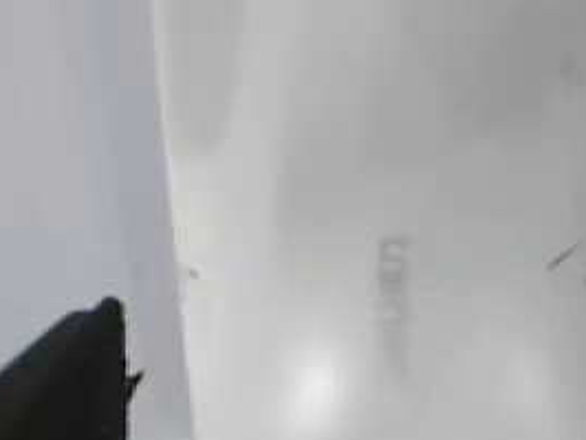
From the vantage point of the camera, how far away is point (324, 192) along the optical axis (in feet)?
0.480

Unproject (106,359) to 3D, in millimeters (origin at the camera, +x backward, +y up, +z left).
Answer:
(-113, -14, 19)

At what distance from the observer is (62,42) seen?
0.551ft

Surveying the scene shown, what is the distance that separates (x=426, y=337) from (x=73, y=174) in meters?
0.063

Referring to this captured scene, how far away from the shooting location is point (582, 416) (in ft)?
0.518

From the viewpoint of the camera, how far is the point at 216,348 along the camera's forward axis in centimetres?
15.8

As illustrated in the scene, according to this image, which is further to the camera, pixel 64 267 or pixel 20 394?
pixel 64 267

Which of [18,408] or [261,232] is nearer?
[18,408]

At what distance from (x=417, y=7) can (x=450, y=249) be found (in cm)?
3.5

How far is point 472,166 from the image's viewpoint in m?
0.143

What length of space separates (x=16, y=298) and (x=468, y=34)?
9.2 centimetres

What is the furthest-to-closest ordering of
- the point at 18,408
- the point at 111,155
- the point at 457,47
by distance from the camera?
1. the point at 111,155
2. the point at 457,47
3. the point at 18,408

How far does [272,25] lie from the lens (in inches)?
5.41

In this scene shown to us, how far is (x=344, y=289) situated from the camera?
0.152m

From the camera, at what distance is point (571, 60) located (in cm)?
13.8

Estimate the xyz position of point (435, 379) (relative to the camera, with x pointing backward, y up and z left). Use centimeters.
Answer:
(-15.7, -2.3, -2.1)

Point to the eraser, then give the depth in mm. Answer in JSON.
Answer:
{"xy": [382, 214], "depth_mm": 147}
